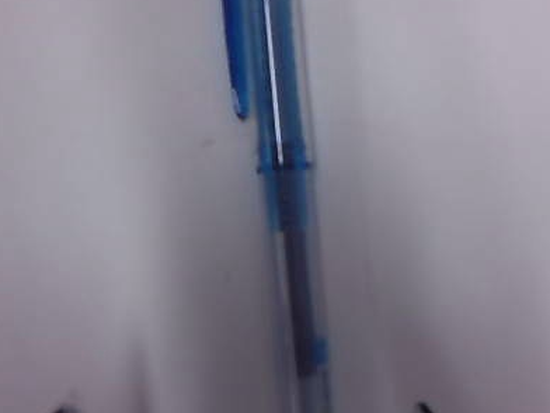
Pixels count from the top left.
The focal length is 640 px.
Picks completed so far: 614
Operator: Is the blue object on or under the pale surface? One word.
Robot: On
Operator: What's the camera depth reading for the pen @ (x=291, y=256)? Tell me briefly.
Robot: About 5.7 inches from the camera.
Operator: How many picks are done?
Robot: 614 picks are done.
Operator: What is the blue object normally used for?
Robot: It is used for writing.
Operator: what is distance of the cap @ (x=263, y=17) to the camera
Tell me briefly.
Robot: Roughly 5.4 inches from the viewpoint.
Operator: how far the cap @ (x=263, y=17) from point (x=146, y=3)
Tell me briefly.
Robot: Roughly 1.4 inches in a straight line.
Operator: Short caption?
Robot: Close-up of a translucent pen
